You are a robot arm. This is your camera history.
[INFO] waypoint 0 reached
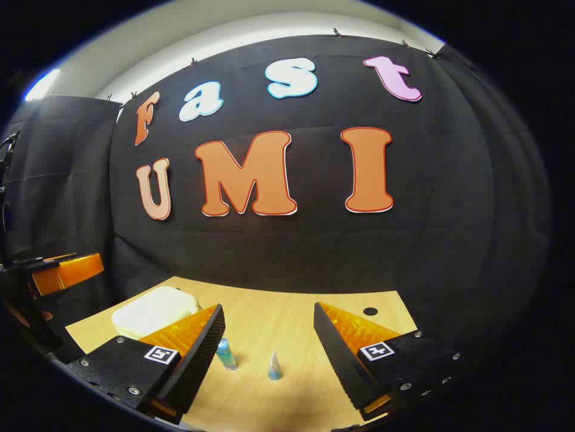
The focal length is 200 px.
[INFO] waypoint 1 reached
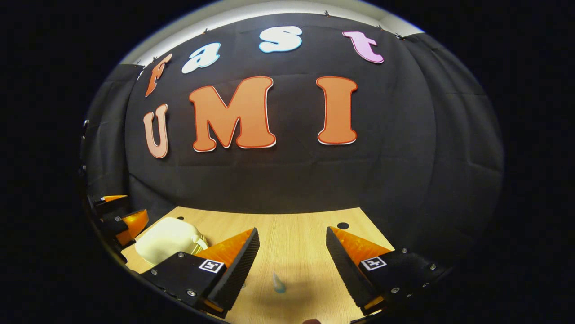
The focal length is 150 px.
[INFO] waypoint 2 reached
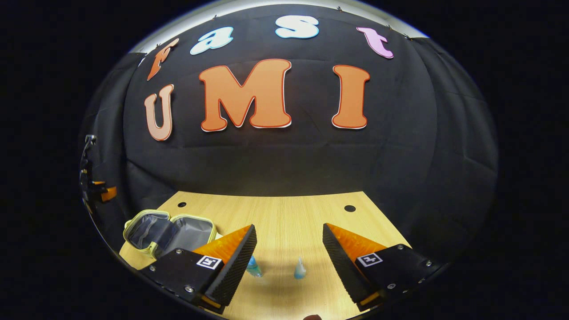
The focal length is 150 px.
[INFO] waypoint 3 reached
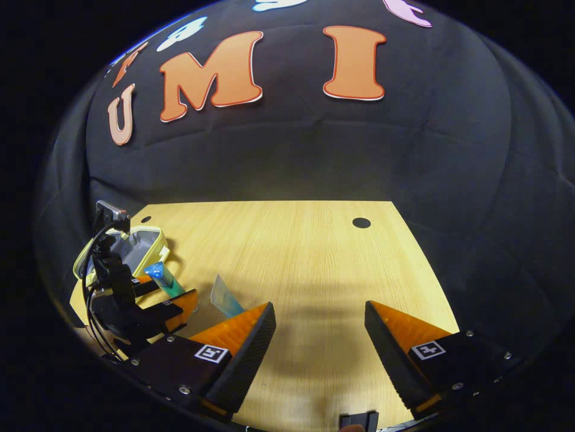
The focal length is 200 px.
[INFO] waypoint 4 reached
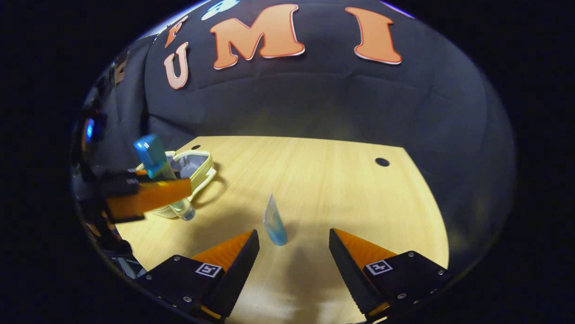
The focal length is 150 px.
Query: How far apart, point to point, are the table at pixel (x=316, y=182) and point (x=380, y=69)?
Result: 48.9 cm
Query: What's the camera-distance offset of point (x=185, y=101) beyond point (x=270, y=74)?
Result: 15.3 cm
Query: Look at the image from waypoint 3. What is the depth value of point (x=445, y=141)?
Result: 43.0 cm
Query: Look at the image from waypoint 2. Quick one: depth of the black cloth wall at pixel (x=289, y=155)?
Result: 59.5 cm
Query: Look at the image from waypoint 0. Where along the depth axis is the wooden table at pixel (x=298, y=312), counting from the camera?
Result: 61.6 cm
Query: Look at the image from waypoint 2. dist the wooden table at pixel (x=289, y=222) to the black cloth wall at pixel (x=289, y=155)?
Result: 31.1 cm
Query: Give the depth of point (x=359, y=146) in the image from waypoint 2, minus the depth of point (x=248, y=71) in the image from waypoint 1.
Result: 14.3 cm
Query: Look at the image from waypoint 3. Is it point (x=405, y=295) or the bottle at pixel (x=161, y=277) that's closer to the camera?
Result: the bottle at pixel (x=161, y=277)
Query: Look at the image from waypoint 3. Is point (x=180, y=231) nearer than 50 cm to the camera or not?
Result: no
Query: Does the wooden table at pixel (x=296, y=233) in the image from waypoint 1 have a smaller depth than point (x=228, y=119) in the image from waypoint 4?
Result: yes
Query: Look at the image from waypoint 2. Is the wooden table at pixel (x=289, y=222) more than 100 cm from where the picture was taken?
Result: no
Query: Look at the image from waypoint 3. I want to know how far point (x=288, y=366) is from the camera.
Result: 22.5 cm
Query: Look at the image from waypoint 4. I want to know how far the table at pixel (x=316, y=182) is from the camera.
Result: 41.5 cm
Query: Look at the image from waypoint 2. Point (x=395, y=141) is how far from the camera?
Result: 56.2 cm
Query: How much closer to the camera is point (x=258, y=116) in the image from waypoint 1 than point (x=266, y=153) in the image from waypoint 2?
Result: 8.0 cm
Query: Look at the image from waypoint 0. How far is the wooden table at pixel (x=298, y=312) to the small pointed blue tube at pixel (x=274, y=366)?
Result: 34.5 cm
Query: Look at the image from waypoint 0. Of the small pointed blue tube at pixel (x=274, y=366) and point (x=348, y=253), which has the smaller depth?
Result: the small pointed blue tube at pixel (x=274, y=366)
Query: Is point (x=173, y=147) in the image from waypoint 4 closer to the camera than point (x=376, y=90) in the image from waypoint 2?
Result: no
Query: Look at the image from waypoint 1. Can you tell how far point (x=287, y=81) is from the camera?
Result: 46.3 cm
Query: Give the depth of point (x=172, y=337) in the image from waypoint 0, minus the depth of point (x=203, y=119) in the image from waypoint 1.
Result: -41.3 cm
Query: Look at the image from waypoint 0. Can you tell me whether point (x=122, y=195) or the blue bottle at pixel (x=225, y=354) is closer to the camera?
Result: the blue bottle at pixel (x=225, y=354)
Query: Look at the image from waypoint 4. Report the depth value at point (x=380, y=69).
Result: 34.3 cm
